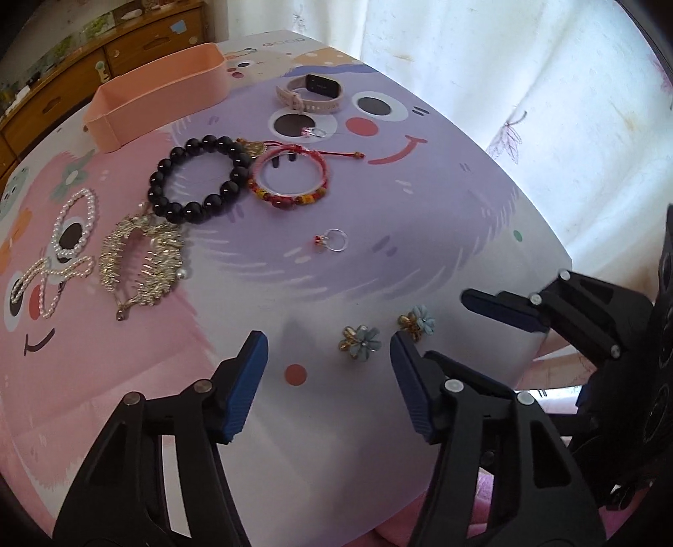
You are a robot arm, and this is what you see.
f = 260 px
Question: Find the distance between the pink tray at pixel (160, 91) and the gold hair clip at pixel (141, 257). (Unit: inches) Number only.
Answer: 6.6

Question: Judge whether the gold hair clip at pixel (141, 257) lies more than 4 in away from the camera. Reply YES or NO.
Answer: YES

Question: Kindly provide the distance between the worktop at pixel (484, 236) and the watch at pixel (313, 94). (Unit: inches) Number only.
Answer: 9.0

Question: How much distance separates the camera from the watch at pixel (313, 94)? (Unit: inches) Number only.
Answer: 9.5

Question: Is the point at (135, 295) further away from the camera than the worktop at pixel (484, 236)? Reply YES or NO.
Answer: NO

